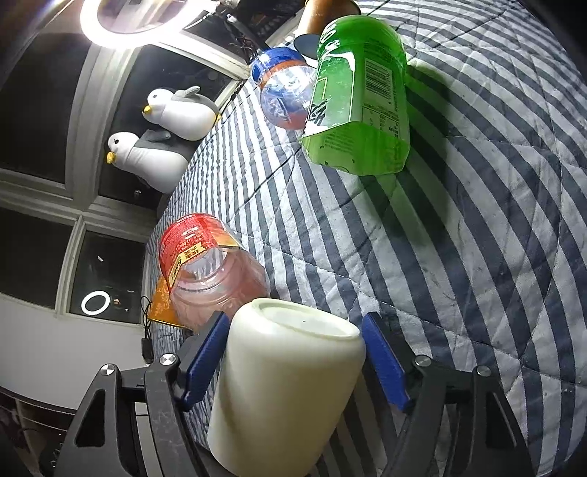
i need the depth for the surface at x=477, y=253
Use mm. Roughly is fine.
Answer: 83 millimetres.
i need the depth for the cream cup at x=290, y=381
Use mm. Roughly is fine.
Answer: 77 millimetres.
How distant is the surface at x=222, y=226 from the cream cup at x=290, y=381? Use mm. Roughly is fine.
Answer: 153 millimetres.
How far back from the lens is the surface at x=173, y=228? Use mm. Roughly is fine.
Answer: 192 millimetres.
Who's farther from the camera here, the surface at x=222, y=226 or the surface at x=390, y=243?
Answer: The surface at x=222, y=226.
